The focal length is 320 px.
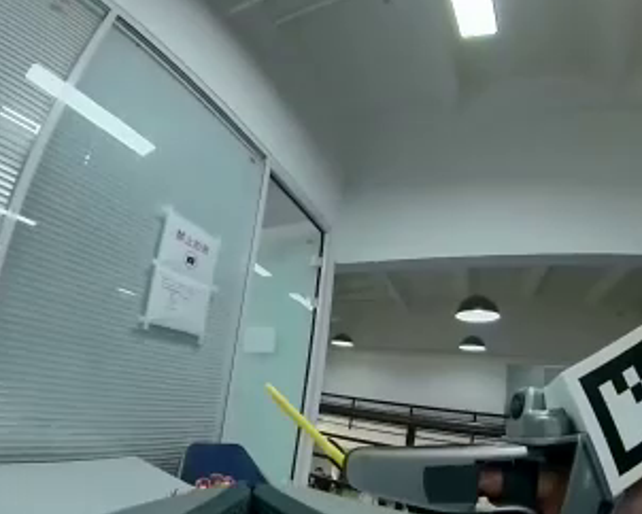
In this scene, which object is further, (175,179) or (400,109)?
(400,109)

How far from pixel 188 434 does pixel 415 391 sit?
5.068 meters

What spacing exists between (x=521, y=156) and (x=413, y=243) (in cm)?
109.0

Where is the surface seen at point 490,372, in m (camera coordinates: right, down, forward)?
(3.081, 1.903, 5.372)

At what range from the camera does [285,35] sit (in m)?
2.171

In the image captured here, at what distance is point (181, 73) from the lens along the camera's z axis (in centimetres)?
128.9

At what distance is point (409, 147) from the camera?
2827mm

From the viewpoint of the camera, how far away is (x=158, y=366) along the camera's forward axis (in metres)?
1.021

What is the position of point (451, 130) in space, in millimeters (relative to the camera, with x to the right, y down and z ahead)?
(1098, -1065, 2714)

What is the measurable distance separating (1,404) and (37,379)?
0.414 feet

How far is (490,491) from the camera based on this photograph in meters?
0.138

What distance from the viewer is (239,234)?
61.26 inches

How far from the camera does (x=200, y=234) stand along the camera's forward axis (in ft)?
4.276

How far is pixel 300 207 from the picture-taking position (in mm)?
2277

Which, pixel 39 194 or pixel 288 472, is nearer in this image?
pixel 39 194

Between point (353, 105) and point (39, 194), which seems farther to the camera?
point (353, 105)

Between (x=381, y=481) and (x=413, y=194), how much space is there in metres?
2.642

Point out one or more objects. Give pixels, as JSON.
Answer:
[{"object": "knife", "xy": [302, 427]}]
